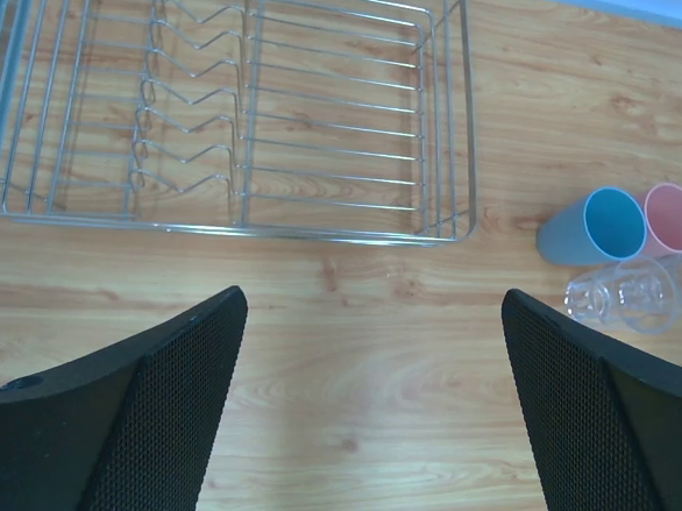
Measured against the blue cup at (580, 232), does the dish rack at (267, 94) sit left or right in the frame?
left

Considering only the image's vertical axis, to reach the blue cup at (580, 232), which way does the dish rack at (267, 94) need to move?
down

